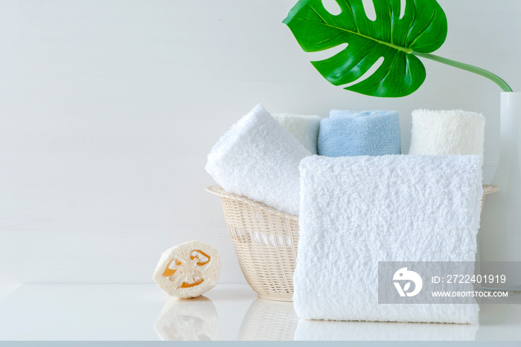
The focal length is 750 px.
<question>Compared with the natural sponge, is the white towel at column 382, row 231 farther from the camera? Return JSON.</question>
<answer>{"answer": false}</answer>
<question>How far does the camera sit from the wicker laundry basket, in centimeters? Return JSON.</question>
<answer>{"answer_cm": 81.4}</answer>
<question>Quick one: depth of the blue rolled towel at column 359, row 133, in centimeters? Return JSON.</question>
<answer>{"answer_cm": 85.4}</answer>
<question>Let me know whether the spot at column 466, row 101 is farther from the camera than 200 centimetres. Return JSON.</question>
<answer>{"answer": false}</answer>
<question>How far is the spot at column 41, row 230 from where the picture was taken, in centimeters? Return JSON.</question>
<answer>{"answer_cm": 94.5}</answer>
<question>What distance separates the spot at column 362, row 162 from the camera, in centimeters? Return JSON.</question>
<answer>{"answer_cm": 73.4}</answer>
<question>How far do you reckon the wicker laundry basket at column 266, row 243 is from the white towel at column 382, row 231, in centimeters? Return JSON.</question>
<answer>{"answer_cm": 14.7}</answer>
<question>what is distance of the spot at column 264, row 231 to the camera
[centimeters] Return JSON.</question>
<answer>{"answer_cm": 80.7}</answer>
